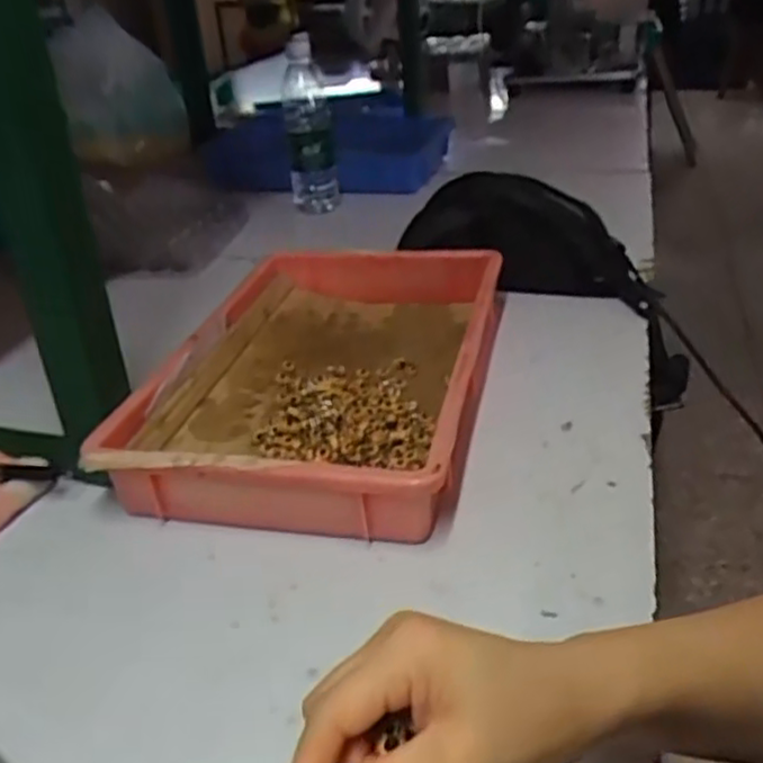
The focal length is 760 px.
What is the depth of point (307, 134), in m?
1.002
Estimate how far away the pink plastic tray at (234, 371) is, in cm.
62.9
